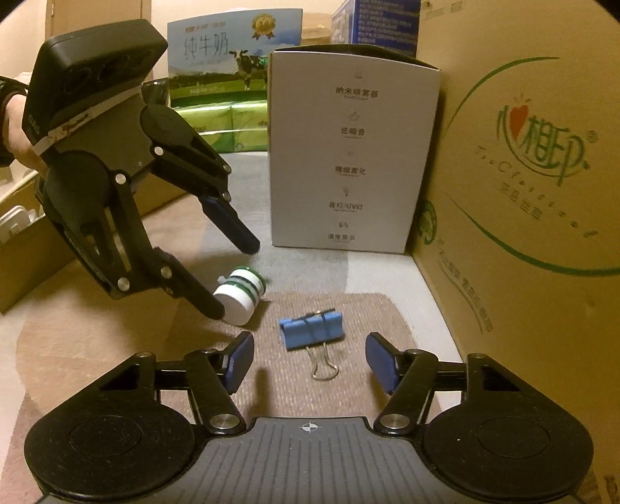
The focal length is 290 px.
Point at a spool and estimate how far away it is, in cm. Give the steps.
Position in the image: (240, 295)
Edges: (222, 320), (251, 268)
Size in pixels = sqrt((251 - 222)**2 + (320 - 268)**2) = 60 px
Actual size ~ 4.2 cm
Depth = focal length * actual size / size in pixels = 290 * 4.2 / 60 = 20.3 cm
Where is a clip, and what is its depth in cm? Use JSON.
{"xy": [312, 330], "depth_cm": 18.5}
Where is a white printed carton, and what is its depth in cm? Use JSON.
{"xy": [355, 155], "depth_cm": 21.8}
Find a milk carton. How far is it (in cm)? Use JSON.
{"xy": [233, 54], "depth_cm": 42.9}
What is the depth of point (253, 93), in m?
0.485
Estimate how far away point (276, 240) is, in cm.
27.1
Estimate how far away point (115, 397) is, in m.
0.056
